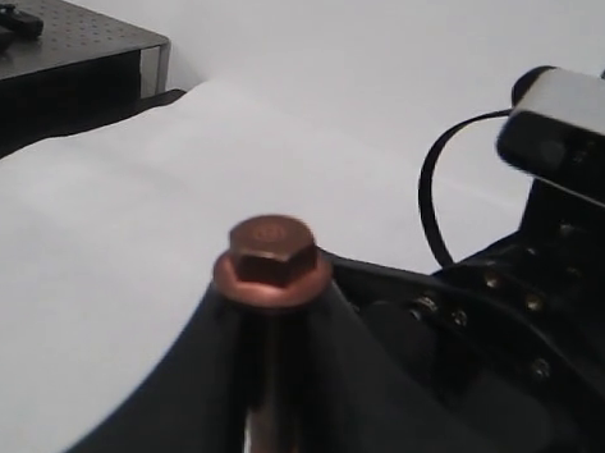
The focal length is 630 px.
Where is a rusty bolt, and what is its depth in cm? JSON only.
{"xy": [271, 265], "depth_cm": 9.3}
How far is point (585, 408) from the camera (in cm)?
15.1
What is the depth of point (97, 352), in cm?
41.3
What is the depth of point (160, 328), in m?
0.443
